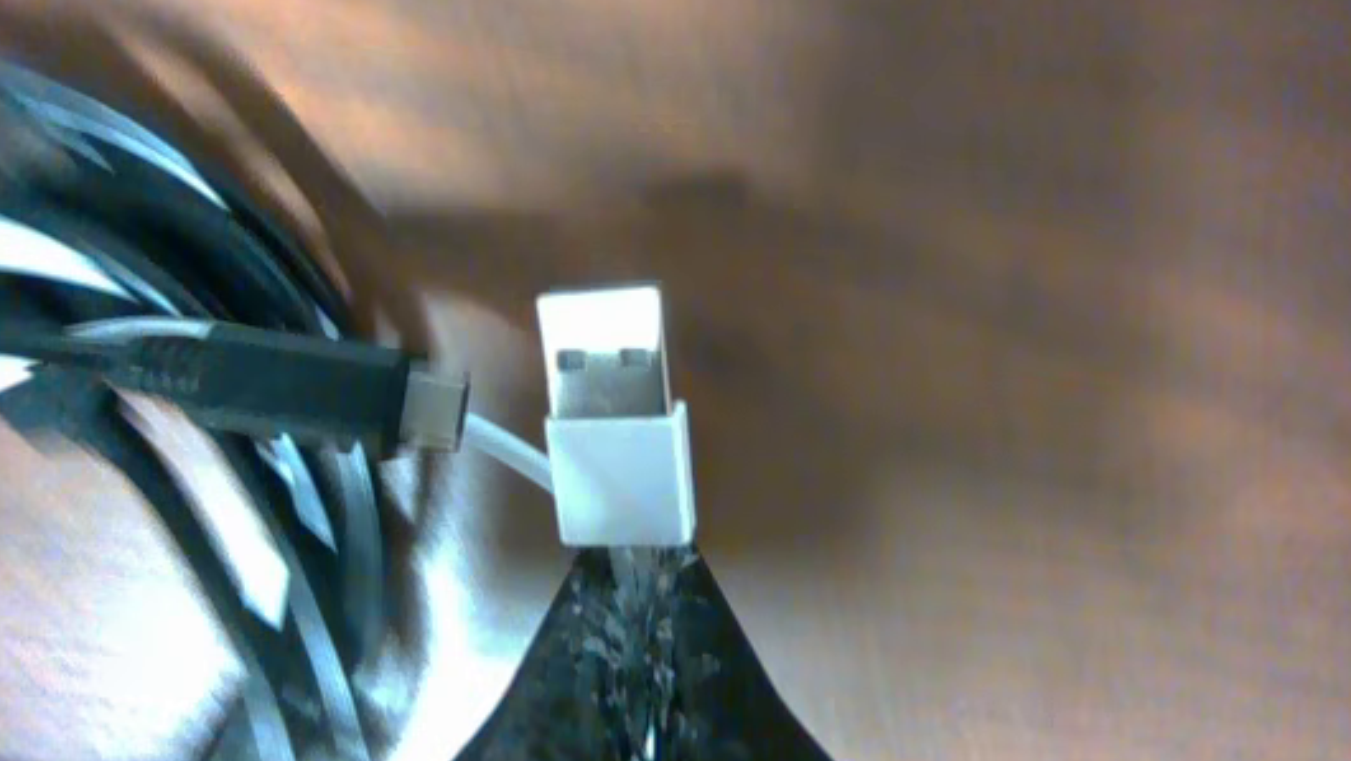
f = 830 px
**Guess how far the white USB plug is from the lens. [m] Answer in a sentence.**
Judging by eye, the white USB plug is 0.084 m from the camera.

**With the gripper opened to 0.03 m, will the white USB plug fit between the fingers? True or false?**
True

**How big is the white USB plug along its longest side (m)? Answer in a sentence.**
At its longest, the white USB plug measures roughly 0.027 m.

